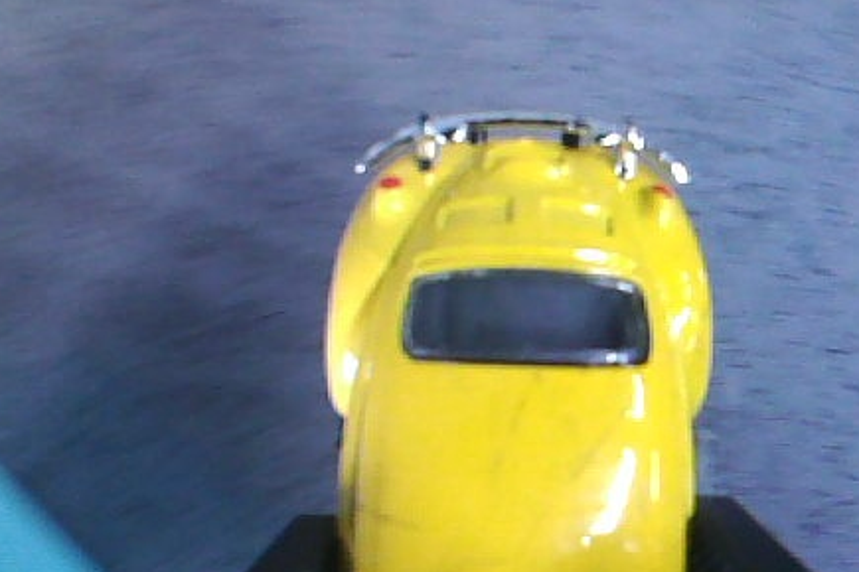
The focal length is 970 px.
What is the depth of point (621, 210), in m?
0.116
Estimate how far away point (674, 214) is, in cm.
12.1
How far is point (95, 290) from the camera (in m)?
0.284
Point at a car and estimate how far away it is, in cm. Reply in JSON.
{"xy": [522, 304], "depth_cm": 10.5}
